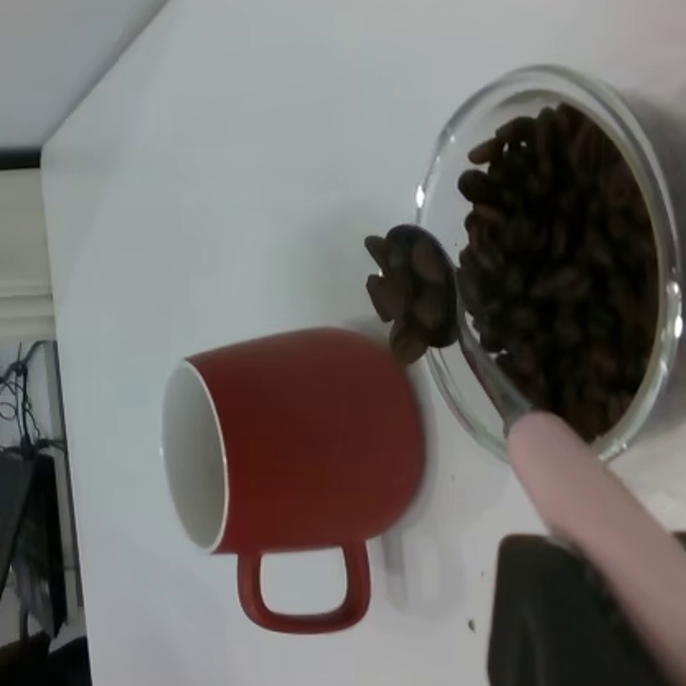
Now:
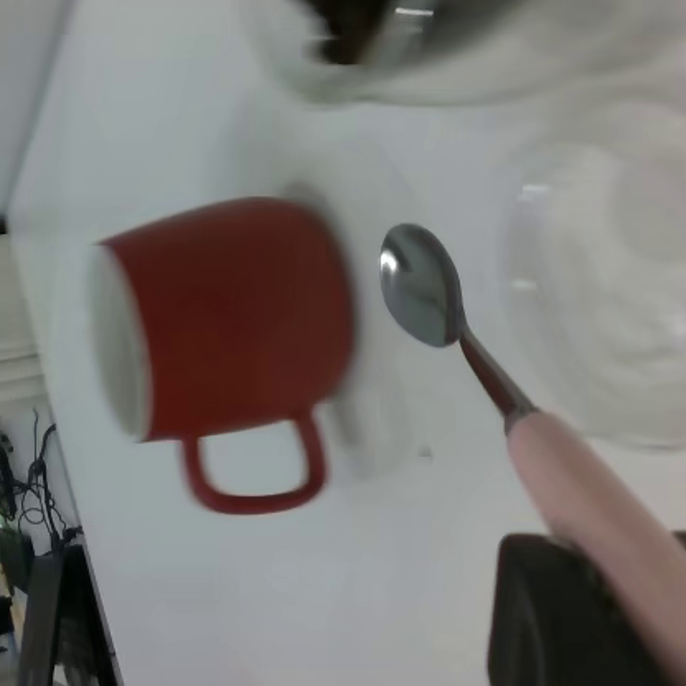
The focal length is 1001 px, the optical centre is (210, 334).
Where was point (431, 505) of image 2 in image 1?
[461, 663]
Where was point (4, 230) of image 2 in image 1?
[38, 163]
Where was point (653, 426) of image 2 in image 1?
out of view
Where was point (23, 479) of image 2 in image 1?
[0, 372]
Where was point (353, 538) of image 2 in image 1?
[371, 645]
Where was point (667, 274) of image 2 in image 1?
out of view
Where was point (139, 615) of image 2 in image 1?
[116, 577]
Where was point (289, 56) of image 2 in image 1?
[409, 203]
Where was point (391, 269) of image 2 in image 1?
hidden
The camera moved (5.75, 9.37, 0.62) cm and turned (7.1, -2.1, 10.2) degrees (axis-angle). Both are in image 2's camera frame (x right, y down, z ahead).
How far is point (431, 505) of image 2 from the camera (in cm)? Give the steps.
Match in image 1: (461, 663)
Lens distortion: small
Corrected for the turn = (461, 663) rotated by (-7.1, 2.1, -10.2) degrees = (583, 754)
Shift in y = 754 - 505 = 249 px
Pixels from centre = 754 - 334 = 420 px
Depth = (focal length * move down - pixels from centre * move ahead) / shift = (1001 * 9.37 - 420 * 0.62) / 249 = (9379.37 - 260.4) / 249 = 9118.97 / 249 = 36.6 cm
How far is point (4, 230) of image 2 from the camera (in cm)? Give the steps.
Match in image 1: (38, 163)
Lens distortion: small
Corrected for the turn = (38, 163) rotated by (-7.1, 2.1, -10.2) degrees = (61, 318)
Shift in y = 318 - 230 = 88 px
Pixels from centre = 318 - 334 = -16 px
Depth = (focal length * move down - pixels from centre * move ahead) / shift = (1001 * 9.37 - (-16) * 0.62) / 88 = (9379.37 - (-9.92)) / 88 = 9389.29 / 88 = 106.7 cm
